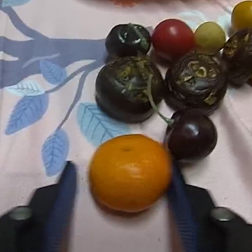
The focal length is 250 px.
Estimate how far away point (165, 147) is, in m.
0.12
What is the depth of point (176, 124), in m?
0.12
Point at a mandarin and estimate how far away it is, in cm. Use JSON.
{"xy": [130, 172], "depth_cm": 10.2}
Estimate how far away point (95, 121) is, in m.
0.15
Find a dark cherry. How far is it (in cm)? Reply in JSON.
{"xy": [191, 134], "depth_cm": 11.5}
